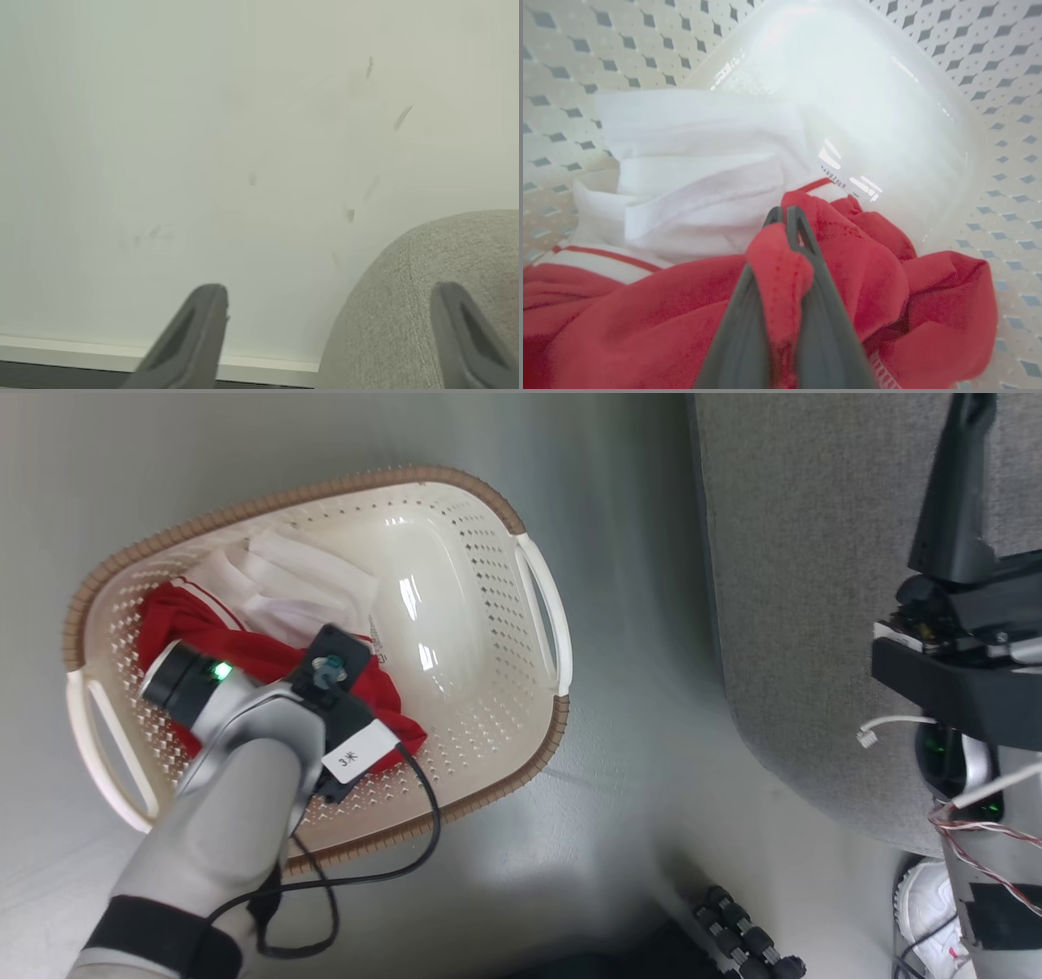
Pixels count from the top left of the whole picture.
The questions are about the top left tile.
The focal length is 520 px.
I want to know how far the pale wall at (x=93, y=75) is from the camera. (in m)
Approx. 0.447m
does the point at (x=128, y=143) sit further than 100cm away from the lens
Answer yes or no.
No
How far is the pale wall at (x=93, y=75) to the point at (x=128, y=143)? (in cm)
Approx. 5.7cm
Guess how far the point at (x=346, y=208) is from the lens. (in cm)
Approx. 45.2cm
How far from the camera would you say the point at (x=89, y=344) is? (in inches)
Approx. 21.4in
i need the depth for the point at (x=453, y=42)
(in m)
Approx. 0.394m
